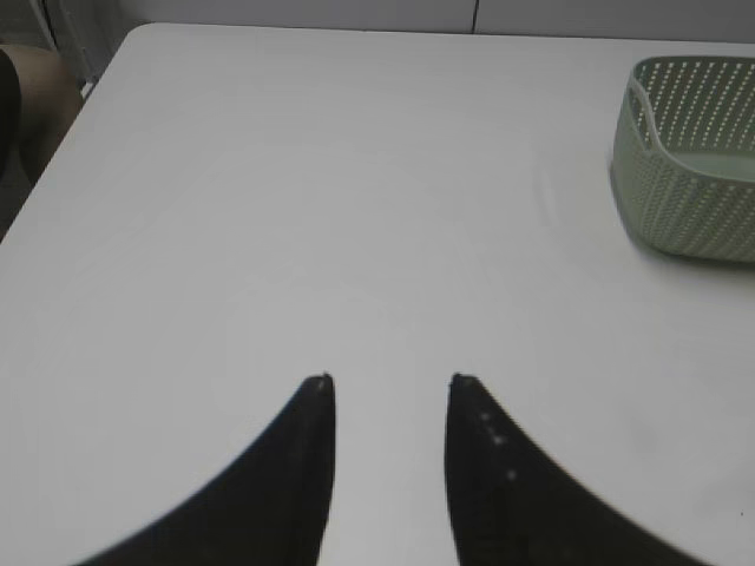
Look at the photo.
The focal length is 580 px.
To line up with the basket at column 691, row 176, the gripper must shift right.
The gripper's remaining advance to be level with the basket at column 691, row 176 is 292 mm.
